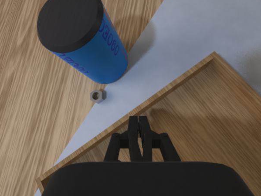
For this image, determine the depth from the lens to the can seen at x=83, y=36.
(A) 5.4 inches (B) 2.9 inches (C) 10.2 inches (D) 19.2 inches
A
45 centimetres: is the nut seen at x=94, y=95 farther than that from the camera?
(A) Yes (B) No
B
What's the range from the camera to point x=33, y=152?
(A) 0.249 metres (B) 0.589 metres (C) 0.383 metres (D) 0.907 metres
A
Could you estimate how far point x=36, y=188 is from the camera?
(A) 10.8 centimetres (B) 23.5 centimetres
B
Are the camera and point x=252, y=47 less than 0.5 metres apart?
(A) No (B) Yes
B
